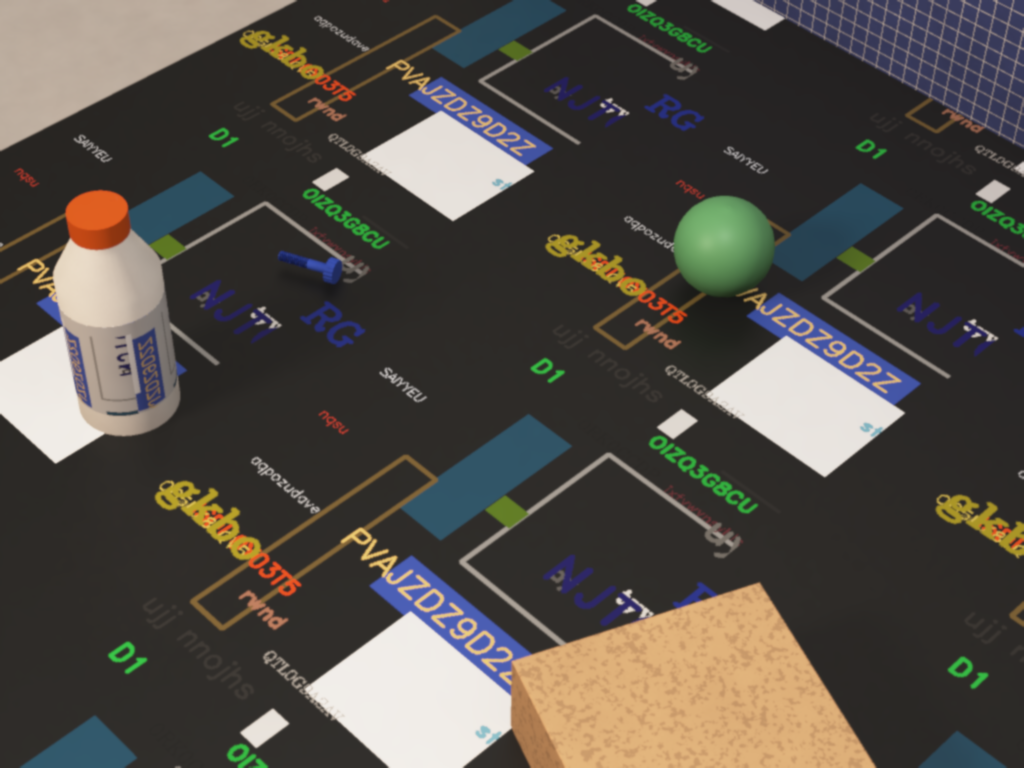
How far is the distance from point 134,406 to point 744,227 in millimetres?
344

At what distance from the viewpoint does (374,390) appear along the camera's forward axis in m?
1.080

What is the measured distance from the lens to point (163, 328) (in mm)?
1025

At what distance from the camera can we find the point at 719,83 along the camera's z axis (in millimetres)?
1281

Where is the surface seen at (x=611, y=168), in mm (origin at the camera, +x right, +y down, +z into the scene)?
(61, -131, 1218)

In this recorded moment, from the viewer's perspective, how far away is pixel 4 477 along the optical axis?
1032mm

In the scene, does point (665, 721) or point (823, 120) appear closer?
point (665, 721)

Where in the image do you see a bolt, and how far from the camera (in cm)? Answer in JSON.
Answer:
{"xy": [326, 268], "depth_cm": 113.1}

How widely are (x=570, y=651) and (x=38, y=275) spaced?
1.402 ft

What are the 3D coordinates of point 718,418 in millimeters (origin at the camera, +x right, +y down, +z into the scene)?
(110, 18, 1069)

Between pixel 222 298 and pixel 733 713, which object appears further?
pixel 222 298

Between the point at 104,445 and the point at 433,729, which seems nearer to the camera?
the point at 433,729

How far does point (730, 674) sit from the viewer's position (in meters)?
0.886

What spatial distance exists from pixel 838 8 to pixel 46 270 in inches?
20.91

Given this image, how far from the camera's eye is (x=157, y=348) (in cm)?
102.6

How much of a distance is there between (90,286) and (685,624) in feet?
1.104

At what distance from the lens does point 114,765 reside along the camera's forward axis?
2.978ft

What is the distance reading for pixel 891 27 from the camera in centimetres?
126.7
